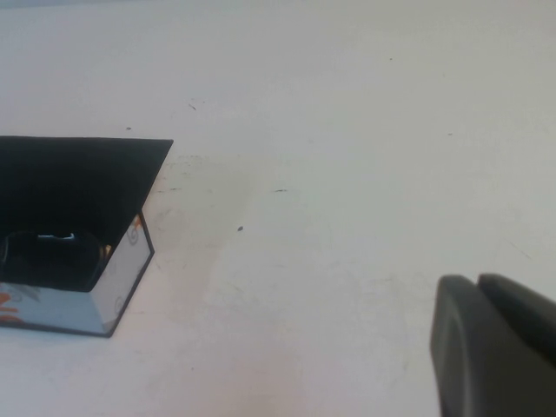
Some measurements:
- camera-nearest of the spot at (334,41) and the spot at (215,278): the spot at (215,278)
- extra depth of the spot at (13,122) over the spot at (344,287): 179 mm
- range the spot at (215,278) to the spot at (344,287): 79 mm
